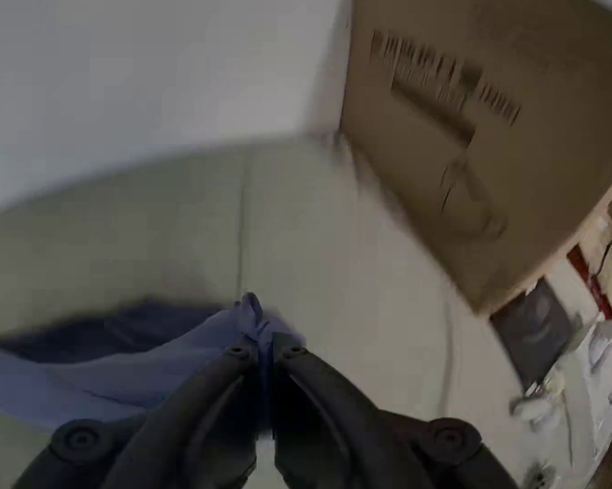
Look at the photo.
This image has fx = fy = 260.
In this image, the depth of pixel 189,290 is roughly 30.6 centimetres.
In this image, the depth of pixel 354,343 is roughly 29.7 centimetres.
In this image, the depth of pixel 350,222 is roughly 41.4 centimetres.
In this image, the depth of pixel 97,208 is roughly 36.6 centimetres.
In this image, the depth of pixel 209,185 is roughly 42.7 centimetres.
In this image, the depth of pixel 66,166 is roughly 42.9 centimetres.
